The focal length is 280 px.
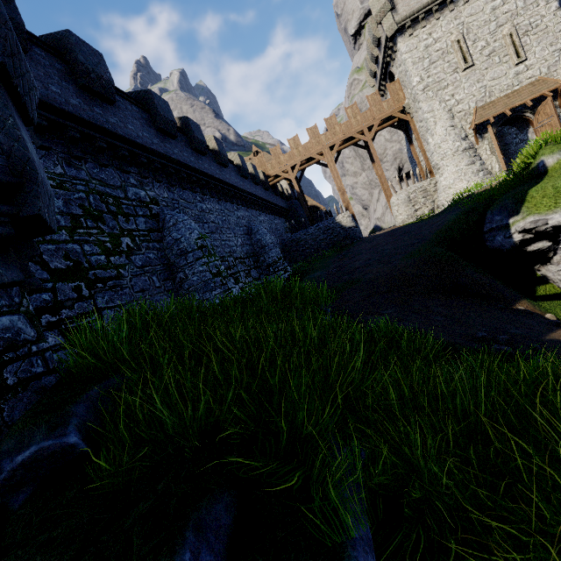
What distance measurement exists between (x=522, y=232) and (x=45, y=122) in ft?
53.0

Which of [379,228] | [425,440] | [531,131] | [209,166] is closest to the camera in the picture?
[425,440]

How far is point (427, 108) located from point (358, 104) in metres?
37.2

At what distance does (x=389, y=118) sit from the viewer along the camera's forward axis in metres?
27.0

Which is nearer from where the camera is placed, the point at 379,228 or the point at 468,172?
the point at 468,172

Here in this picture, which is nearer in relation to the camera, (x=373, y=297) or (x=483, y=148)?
(x=373, y=297)

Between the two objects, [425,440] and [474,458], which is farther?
[425,440]

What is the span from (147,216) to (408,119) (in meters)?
25.2

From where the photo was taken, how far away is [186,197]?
1458cm

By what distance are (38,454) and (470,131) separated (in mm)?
28840

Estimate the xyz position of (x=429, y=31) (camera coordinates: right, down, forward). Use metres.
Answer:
(11.48, -19.16, 21.55)

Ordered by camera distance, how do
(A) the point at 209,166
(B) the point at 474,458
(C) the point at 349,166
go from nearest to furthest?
(B) the point at 474,458, (A) the point at 209,166, (C) the point at 349,166

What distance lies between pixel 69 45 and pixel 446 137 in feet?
78.3

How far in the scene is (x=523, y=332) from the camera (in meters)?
7.07

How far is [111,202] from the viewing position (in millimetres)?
9727

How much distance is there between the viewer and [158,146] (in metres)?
12.9

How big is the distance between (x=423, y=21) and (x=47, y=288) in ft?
97.9

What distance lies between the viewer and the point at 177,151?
14422mm

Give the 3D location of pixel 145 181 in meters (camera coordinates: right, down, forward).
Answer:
(-5.73, -4.17, 11.87)

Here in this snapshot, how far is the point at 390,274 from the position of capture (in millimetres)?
11883

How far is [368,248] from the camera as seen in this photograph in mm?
19141

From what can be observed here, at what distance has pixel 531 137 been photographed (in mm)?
21625

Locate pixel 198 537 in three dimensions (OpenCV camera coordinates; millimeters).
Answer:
(-531, 1666, 1816)
